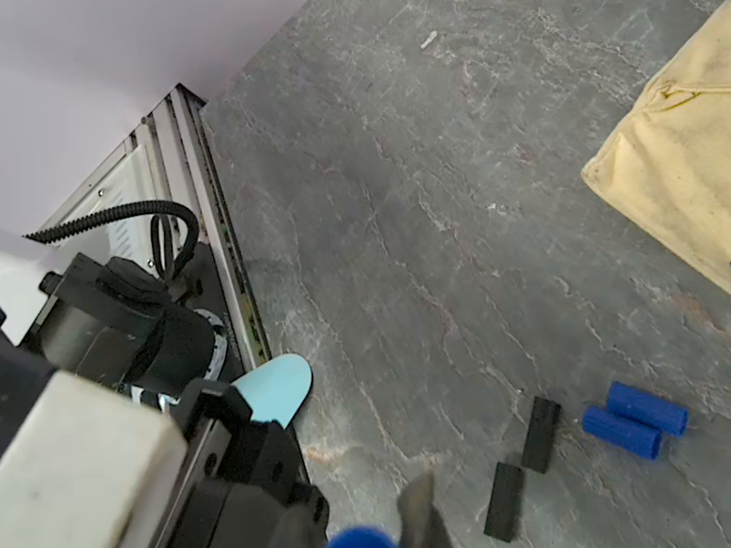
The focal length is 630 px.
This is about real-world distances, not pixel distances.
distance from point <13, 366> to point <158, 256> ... 44.8 cm
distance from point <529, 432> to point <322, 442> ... 14.4 cm
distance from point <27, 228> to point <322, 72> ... 43.9 cm
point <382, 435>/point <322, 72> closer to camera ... Point <382, 435>
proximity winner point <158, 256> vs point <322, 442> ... Point <322, 442>
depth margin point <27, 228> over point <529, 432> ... 41.2 cm
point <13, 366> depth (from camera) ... 10.0 cm
